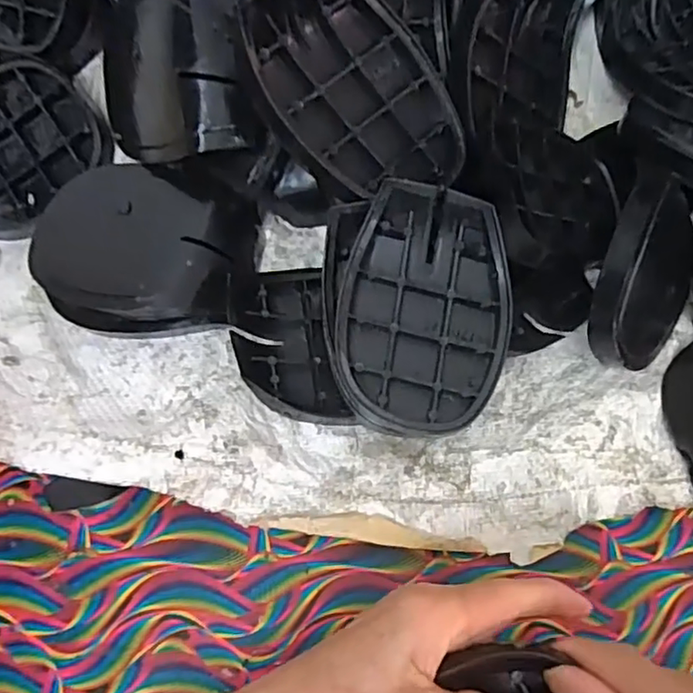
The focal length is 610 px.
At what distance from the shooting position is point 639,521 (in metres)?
0.326

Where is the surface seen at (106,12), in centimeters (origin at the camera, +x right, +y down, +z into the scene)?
(-13.9, -19.3, 42.4)

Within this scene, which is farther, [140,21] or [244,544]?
[140,21]

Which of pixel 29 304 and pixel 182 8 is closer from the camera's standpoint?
pixel 182 8

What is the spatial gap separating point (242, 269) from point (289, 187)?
0.057 meters

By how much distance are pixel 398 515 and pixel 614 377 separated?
15.6cm

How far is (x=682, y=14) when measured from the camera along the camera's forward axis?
0.418m

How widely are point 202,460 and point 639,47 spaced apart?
0.377m

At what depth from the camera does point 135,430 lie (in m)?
0.357

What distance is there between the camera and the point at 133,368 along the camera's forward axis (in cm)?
39.0

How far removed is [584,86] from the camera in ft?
1.450

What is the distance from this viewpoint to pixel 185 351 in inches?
15.28

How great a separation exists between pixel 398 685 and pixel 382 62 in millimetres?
316

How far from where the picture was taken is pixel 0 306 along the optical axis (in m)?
0.418

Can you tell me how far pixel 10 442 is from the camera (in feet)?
1.179

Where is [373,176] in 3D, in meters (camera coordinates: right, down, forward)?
(0.017, -0.088, 0.349)

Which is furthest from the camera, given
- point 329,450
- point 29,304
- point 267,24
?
point 29,304

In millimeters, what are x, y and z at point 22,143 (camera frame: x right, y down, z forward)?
(-202, -122, 445)

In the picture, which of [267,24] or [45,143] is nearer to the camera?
[267,24]

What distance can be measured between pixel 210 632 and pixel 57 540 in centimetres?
10.3

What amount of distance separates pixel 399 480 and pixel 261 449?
8.2 centimetres

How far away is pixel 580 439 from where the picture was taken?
0.334 meters

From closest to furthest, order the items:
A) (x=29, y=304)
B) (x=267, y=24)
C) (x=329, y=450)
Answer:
(x=267, y=24) < (x=329, y=450) < (x=29, y=304)
